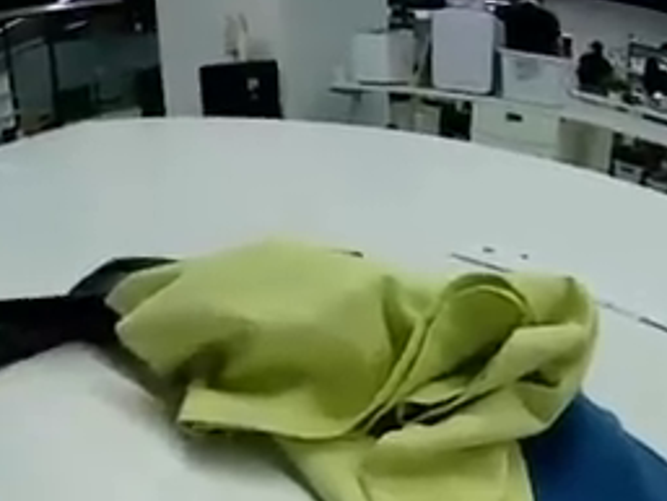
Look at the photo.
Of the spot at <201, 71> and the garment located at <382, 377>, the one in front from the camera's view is the garment located at <382, 377>.
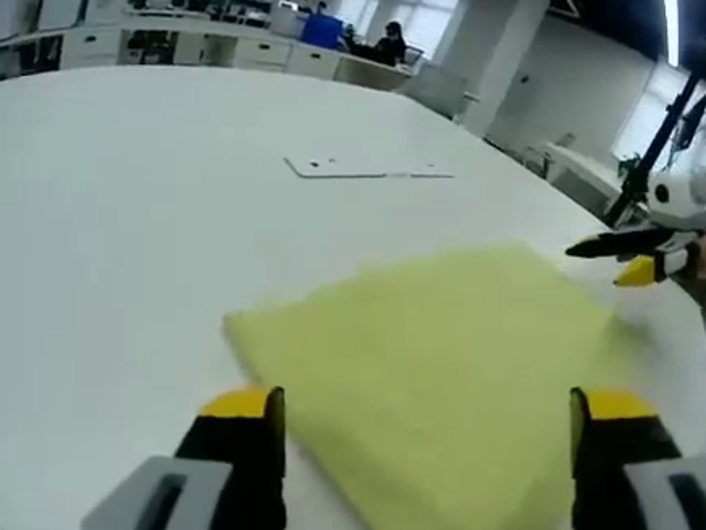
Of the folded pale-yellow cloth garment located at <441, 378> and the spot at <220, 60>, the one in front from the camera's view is the folded pale-yellow cloth garment located at <441, 378>.
